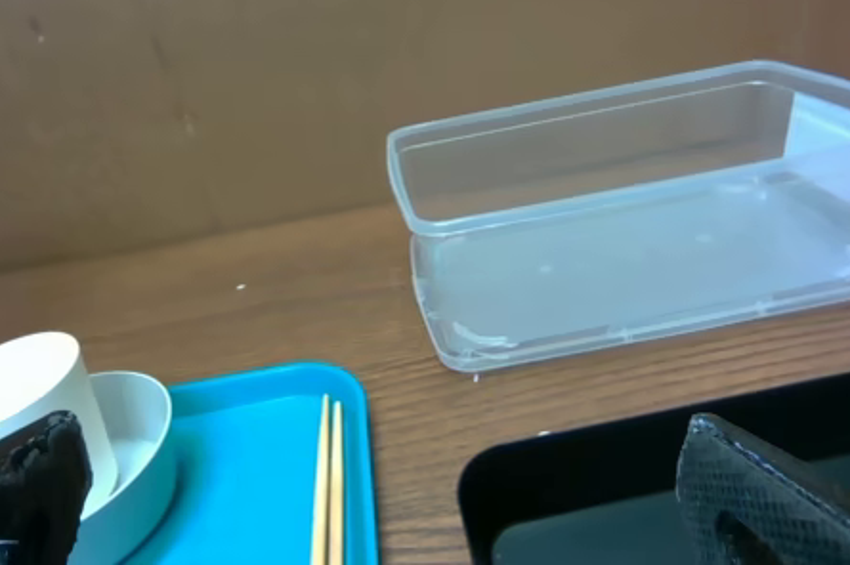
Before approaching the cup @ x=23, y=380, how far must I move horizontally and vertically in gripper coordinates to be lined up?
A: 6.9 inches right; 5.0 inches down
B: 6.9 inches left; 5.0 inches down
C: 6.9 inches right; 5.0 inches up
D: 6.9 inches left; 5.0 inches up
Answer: B
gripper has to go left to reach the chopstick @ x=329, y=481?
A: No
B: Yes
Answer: B
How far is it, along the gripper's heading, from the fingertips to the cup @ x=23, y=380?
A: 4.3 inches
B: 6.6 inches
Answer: B
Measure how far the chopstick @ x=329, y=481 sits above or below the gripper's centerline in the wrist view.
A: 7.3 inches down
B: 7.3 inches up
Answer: A
